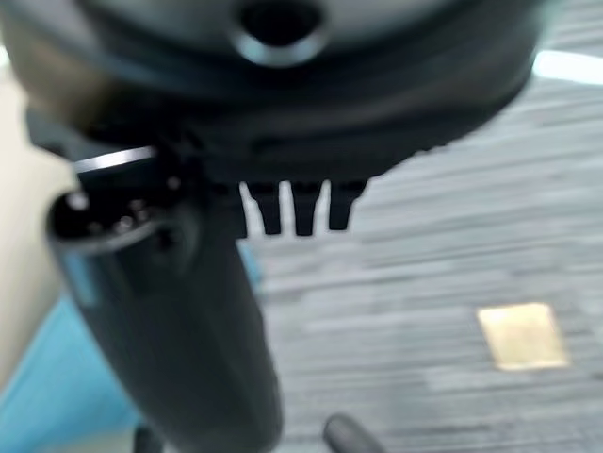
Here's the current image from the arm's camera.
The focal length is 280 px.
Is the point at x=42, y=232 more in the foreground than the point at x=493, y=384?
yes

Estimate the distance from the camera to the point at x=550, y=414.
Measured from the camera, the point at x=550, y=414 is 0.535 metres away.

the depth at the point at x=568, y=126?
The depth of the point at x=568, y=126 is 0.802 metres.

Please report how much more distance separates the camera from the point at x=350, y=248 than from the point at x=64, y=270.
The point at x=350, y=248 is farther from the camera than the point at x=64, y=270 by 0.686 metres.

